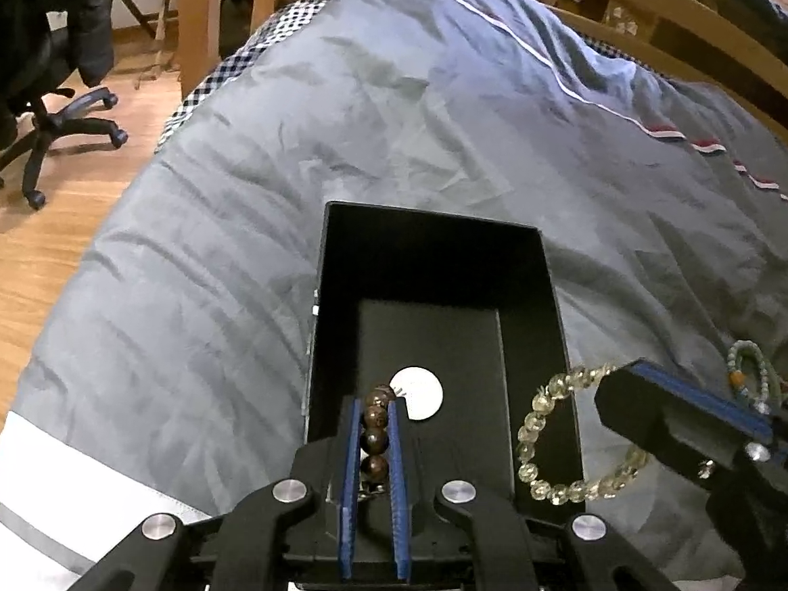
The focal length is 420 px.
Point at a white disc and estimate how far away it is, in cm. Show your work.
Position in the image: (414, 383)
Edge pixels: (405, 368), (433, 413)
Size in pixels = √((433 − 405)² + (413 − 368)²) = 53 px
Real size ≈ 3.0 cm
Distance from the camera = focal length × real size ÷ size in pixels = 420 × 3.0 ÷ 53 = 23.8 cm
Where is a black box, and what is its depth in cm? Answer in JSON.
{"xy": [448, 295], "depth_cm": 26.0}
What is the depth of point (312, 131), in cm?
26.0
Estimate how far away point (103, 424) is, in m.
0.152
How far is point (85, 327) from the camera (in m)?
0.172
